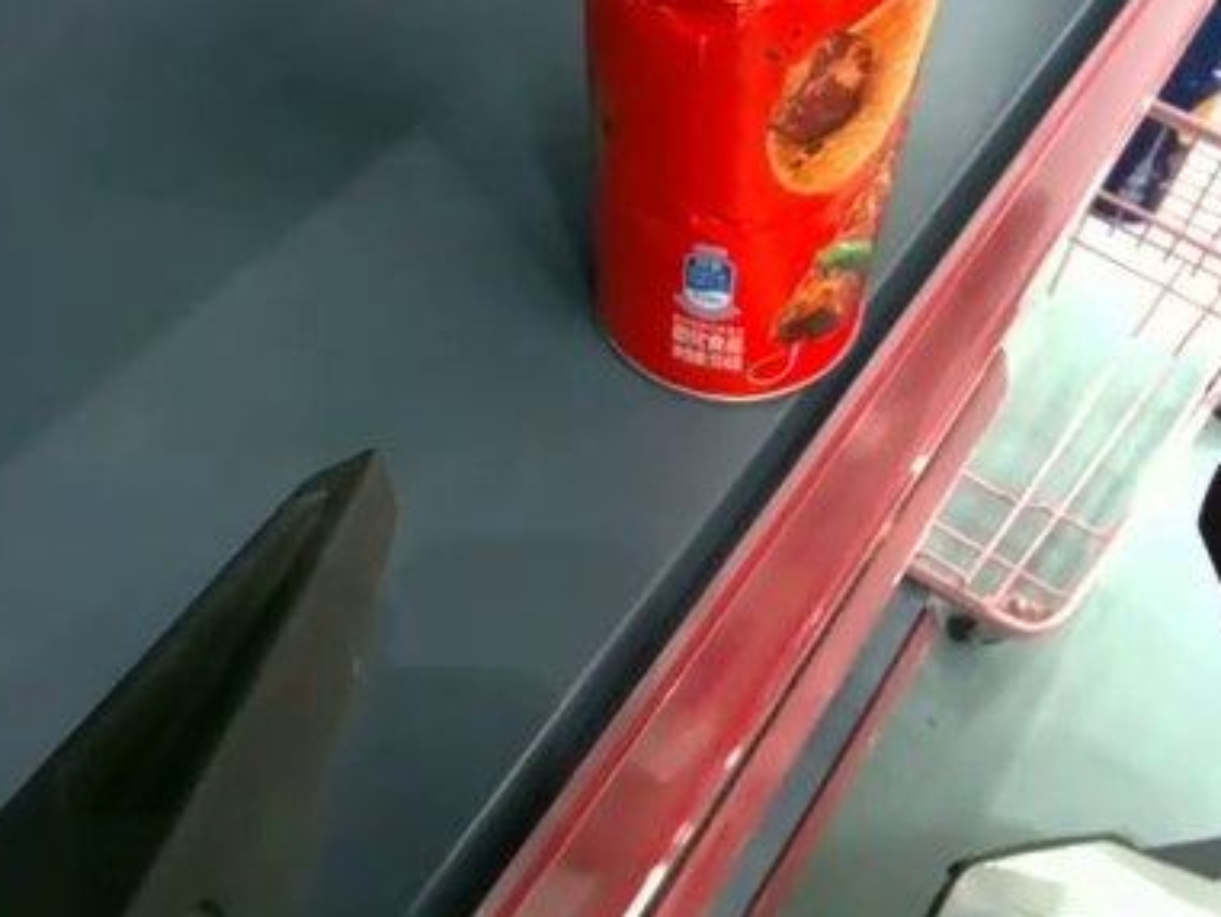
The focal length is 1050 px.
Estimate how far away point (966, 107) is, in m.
0.30
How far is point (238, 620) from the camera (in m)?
0.10
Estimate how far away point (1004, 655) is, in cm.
124.9
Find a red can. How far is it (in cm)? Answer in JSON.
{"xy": [751, 40], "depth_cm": 17.4}
